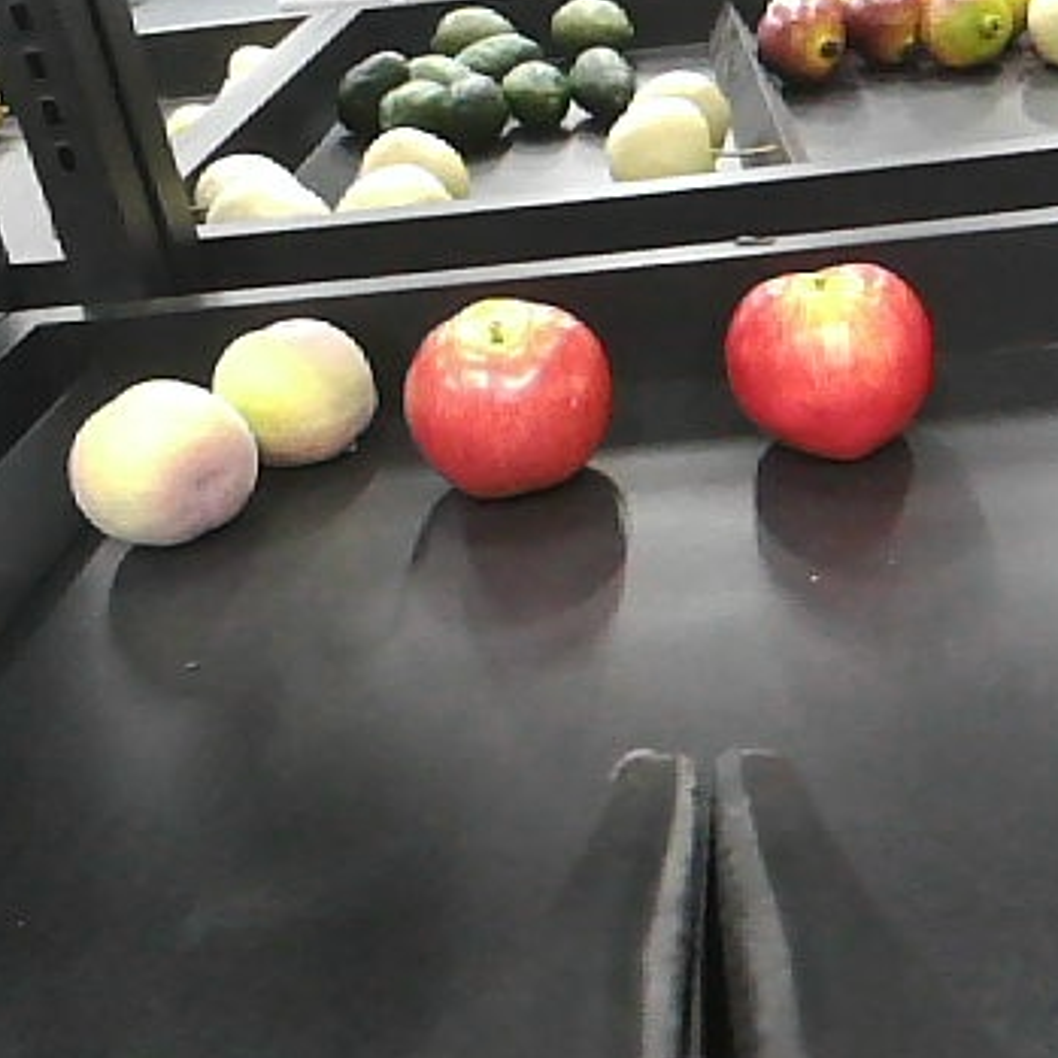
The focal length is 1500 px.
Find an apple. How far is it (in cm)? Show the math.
Pixel: (510, 389)
Opposite edges: (404, 398), (610, 398)
Size in the image = 610 - 404 = 206 px
Physical size ≈ 9.7 cm
Distance from the camera = focal length * physical size / size in the image = 1500 * 9.7 / 206 = 70.6 cm
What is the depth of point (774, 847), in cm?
10.0
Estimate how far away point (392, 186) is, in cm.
97.7
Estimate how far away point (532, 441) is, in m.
0.696
